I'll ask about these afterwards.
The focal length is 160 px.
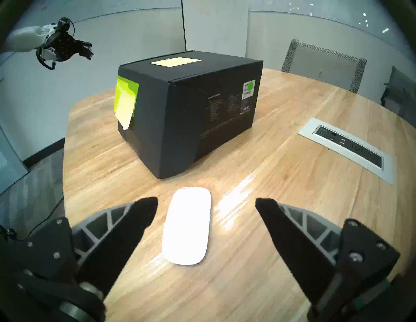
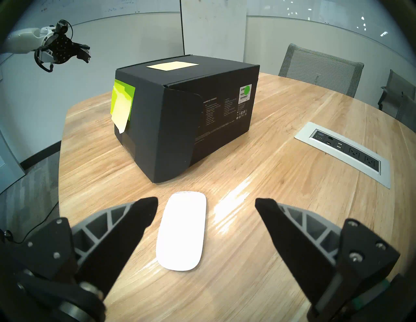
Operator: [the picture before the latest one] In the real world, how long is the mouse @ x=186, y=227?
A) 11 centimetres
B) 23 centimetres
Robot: A
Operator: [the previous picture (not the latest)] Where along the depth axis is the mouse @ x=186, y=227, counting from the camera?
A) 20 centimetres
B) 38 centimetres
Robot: A
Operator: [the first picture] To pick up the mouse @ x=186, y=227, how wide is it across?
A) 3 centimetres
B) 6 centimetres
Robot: B
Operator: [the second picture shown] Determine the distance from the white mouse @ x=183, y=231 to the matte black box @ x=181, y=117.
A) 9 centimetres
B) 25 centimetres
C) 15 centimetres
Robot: C
